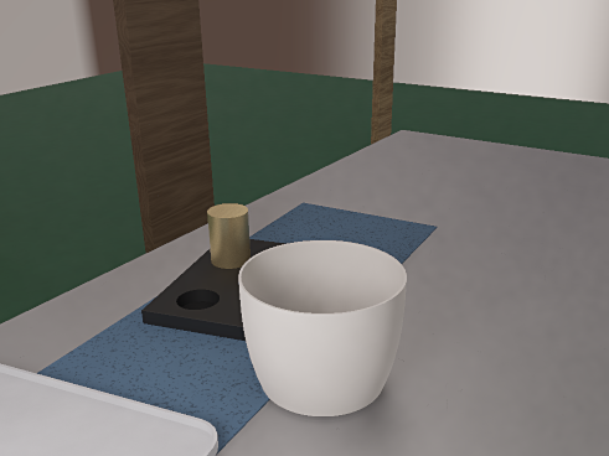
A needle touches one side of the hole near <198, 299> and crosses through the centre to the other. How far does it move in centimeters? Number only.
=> 5
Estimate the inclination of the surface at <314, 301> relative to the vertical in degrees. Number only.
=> 9
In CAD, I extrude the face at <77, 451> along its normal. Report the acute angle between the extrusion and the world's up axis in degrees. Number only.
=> 0
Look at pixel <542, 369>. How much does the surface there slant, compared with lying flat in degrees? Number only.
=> 0
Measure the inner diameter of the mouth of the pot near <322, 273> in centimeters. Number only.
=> 14
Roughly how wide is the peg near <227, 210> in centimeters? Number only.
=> 5
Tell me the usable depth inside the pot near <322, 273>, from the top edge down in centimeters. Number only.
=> 11
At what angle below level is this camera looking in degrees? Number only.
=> 22
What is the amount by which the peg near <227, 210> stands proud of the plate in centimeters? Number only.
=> 6
